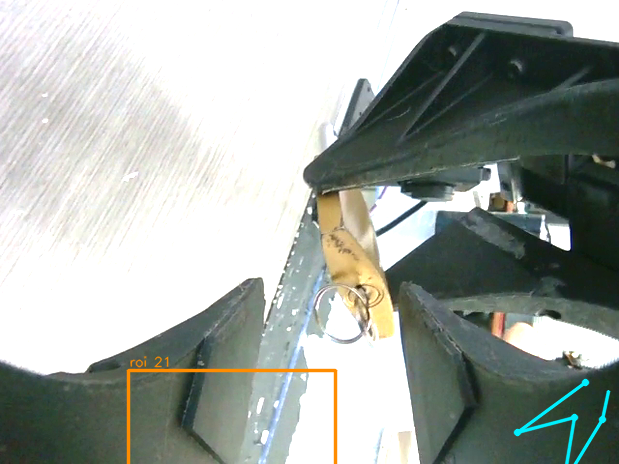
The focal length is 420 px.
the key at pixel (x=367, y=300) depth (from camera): 0.159 metres
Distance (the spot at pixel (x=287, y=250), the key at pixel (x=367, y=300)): 0.239 metres
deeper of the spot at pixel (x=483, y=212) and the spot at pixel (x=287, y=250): the spot at pixel (x=287, y=250)
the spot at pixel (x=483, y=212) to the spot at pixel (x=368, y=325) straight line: 0.087 metres
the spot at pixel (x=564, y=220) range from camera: 0.187 metres
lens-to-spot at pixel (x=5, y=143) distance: 0.190 metres
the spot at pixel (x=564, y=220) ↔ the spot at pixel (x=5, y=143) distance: 0.254 metres
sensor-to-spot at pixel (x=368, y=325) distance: 0.169 metres
